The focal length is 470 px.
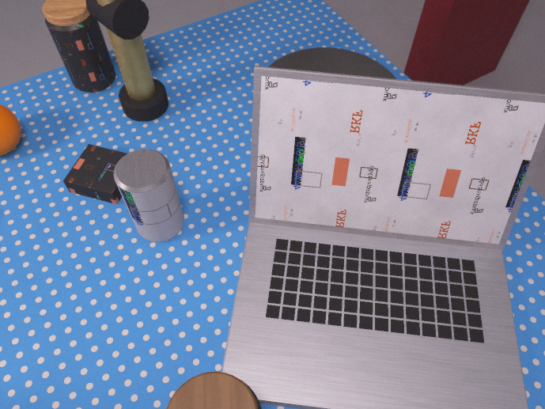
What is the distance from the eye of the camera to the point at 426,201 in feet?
1.978

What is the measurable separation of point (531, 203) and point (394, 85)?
317 millimetres

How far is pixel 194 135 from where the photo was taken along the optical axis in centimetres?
75.7

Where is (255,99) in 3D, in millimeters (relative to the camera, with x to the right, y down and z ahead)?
(-20, -124, 561)

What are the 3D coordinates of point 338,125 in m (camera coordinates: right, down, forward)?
(0.080, -0.095, 0.565)

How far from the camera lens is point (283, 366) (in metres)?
0.541

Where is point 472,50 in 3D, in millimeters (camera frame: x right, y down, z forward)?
(688, -531, 1615)

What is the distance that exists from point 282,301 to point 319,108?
0.783 feet

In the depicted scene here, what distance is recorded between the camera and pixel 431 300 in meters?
0.586

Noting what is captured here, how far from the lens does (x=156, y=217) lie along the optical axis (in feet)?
1.949

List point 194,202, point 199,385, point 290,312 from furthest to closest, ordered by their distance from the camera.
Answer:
point 194,202, point 290,312, point 199,385

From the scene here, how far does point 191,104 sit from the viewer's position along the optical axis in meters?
0.796

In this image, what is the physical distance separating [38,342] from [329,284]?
1.178 ft

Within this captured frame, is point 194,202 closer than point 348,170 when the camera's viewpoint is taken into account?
No

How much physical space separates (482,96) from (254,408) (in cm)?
40.9

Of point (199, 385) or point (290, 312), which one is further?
point (290, 312)

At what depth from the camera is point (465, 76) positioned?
1.725 meters

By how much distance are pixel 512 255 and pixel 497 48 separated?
1.329 m

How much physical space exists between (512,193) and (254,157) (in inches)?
12.84

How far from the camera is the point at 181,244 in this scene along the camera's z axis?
645mm

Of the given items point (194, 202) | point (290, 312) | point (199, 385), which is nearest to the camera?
point (199, 385)

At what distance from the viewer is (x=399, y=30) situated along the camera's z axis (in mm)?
1959
